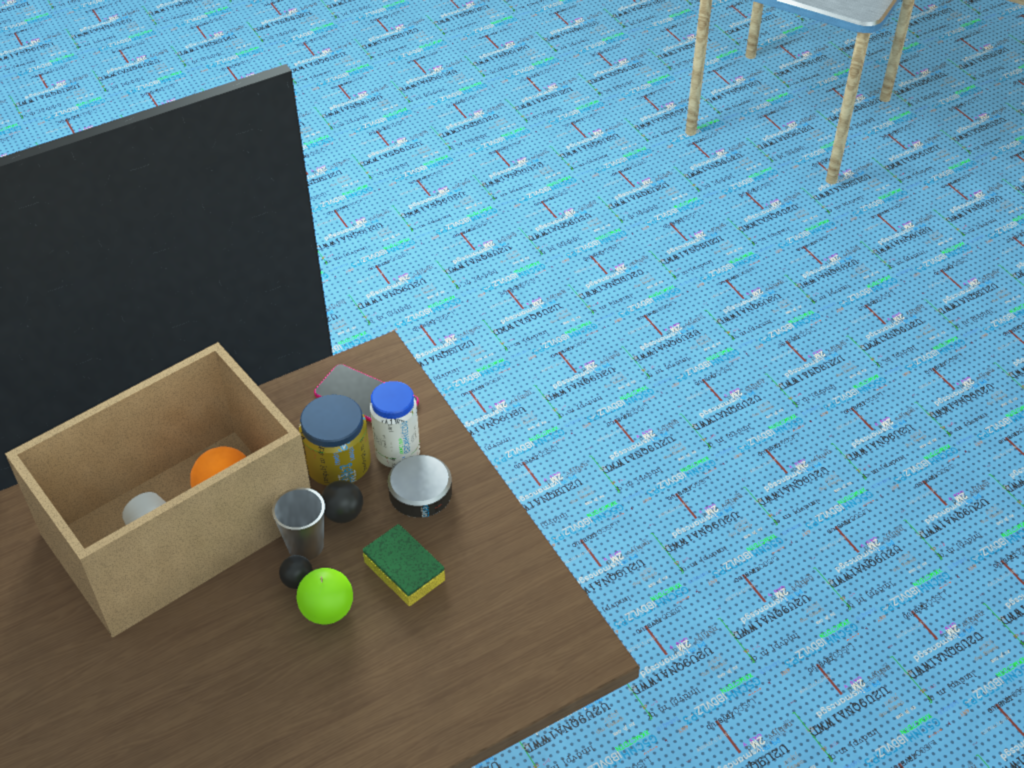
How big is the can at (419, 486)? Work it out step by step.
Physical size ≈ 8.3 cm
Edge pixels: (388, 486), (451, 486)
Apparent size = 451 − 388 = 63 px
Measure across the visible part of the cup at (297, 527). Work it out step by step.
Physical size ≈ 8.4 cm
Edge pixels: (297, 554), (299, 488)
Apparent size = √((299 − 297)² + (554 − 488)²) = 66 px
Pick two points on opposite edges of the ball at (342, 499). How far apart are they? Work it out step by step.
Physical size ≈ 5.5 cm
Edge pixels: (342, 480), (342, 522)
Apparent size = 522 − 480 = 42 px
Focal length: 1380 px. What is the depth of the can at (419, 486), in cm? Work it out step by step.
Depth = focal length × physical size / apparent size = 1380 × 8.3 / 63 = 181.8 cm
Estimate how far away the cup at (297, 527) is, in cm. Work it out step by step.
Depth = focal length × physical size / apparent size = 1380 × 8.4 / 66 = 175.6 cm
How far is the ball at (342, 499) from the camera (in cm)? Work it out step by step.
Depth = focal length × physical size / apparent size = 1380 × 5.5 / 42 = 180.7 cm
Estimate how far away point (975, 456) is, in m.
2.818
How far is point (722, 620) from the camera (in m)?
2.562
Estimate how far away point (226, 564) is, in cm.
177.8
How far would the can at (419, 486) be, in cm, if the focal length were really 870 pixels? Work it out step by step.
Depth = focal length × physical size / apparent size = 870 × 8.3 / 63 = 114.6 cm
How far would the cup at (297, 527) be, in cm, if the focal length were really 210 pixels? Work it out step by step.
Depth = focal length × physical size / apparent size = 210 × 8.4 / 66 = 26.7 cm
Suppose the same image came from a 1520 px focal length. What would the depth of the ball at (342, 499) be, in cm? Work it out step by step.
Depth = focal length × physical size / apparent size = 1520 × 5.5 / 42 = 199.0 cm
